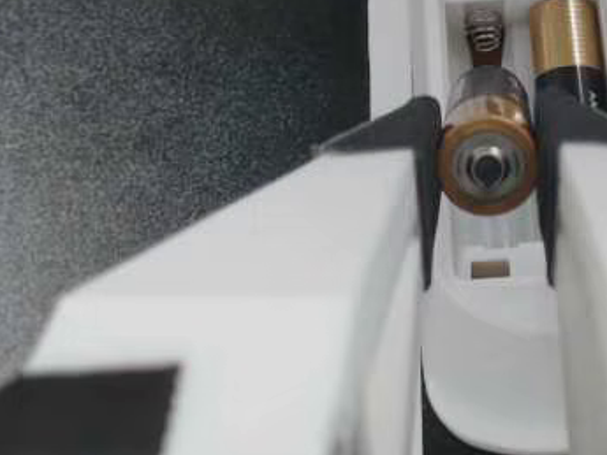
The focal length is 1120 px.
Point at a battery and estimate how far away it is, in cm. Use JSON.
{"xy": [565, 32], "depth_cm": 21.9}
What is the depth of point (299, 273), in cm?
7.2
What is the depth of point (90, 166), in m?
0.233
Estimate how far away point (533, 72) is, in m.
0.221
